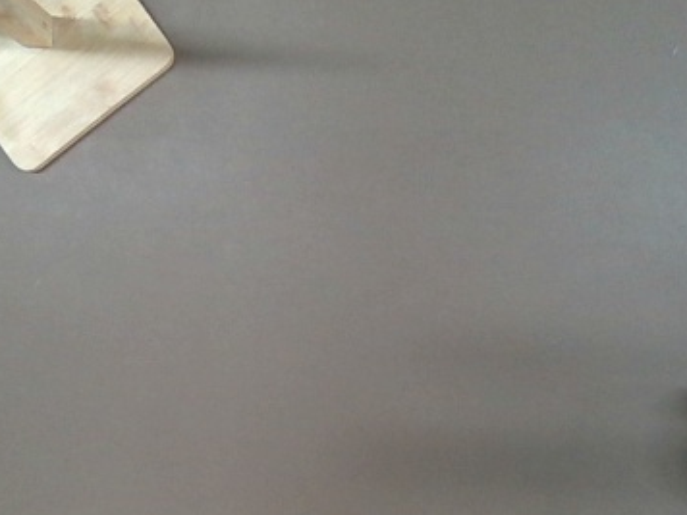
The spot at pixel (342,477) is at a depth of 24.7 inches.
The estimated distance from the spot at pixel (342,477) to the spot at pixel (74,166) is 13.6 inches.
The spot at pixel (348,118) sits 24.5 inches from the camera.
The distance separating the spot at pixel (184,143) and the spot at pixel (630,220) is roughly 14.5 inches.
